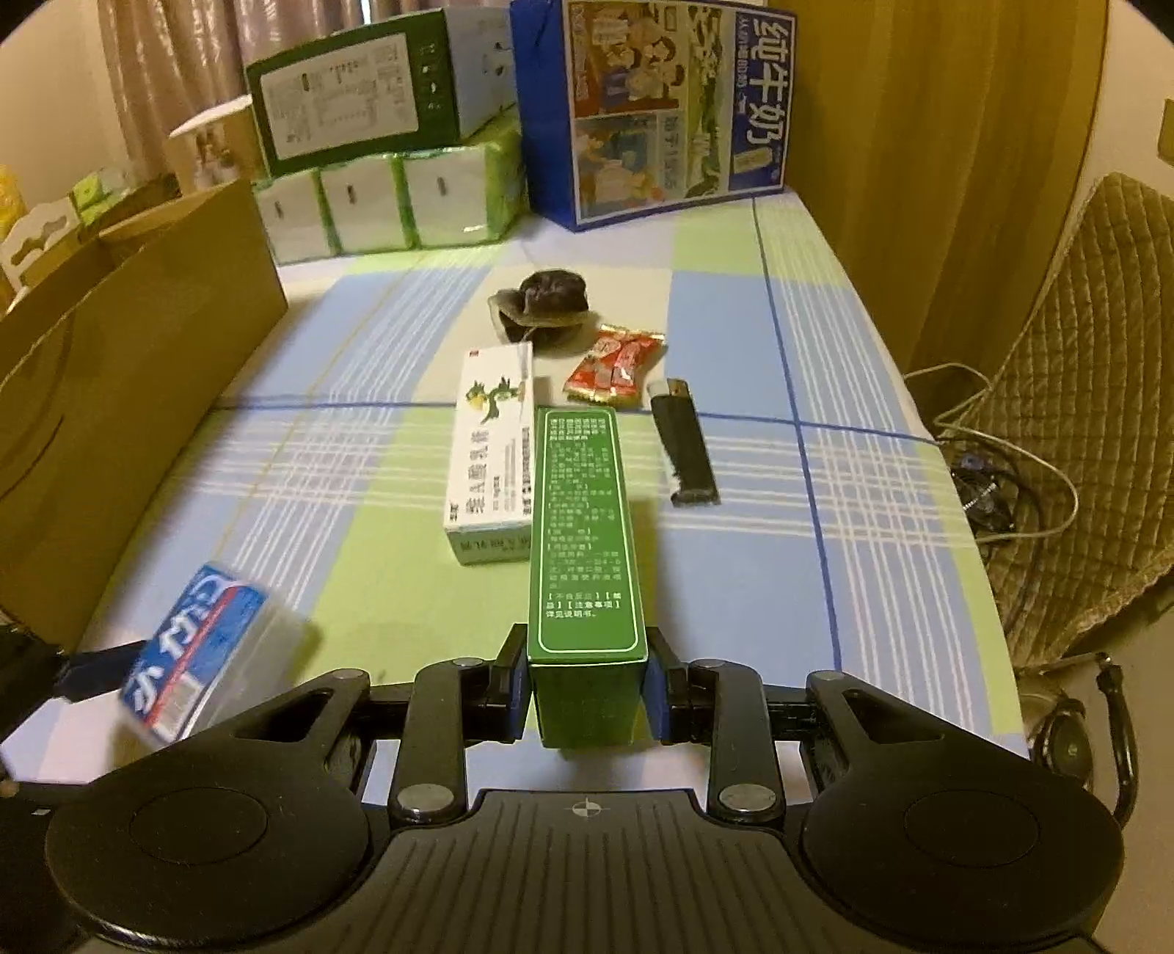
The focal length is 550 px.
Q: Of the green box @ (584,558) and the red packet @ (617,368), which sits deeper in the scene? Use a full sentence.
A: Comparing how far the green box @ (584,558) and the red packet @ (617,368) are from the camera, the farther is the red packet.
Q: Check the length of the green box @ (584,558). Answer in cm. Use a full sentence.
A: In the real world, the longest dimension of the green box @ (584,558) is about 10.5 centimeters.
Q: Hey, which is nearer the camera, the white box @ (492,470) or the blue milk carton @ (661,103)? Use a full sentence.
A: Of the two, the white box @ (492,470) and the blue milk carton @ (661,103), the one nearest the camera is the white box.
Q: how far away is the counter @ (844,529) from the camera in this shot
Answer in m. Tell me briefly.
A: The counter @ (844,529) sits 0.247 meters from the camera.
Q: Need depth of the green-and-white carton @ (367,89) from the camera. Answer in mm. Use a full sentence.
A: In camera coordinates, the green-and-white carton @ (367,89) has a depth of 341 millimeters.
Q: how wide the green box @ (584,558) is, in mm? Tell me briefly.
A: In reality, the green box @ (584,558) is 26 millimeters wide.
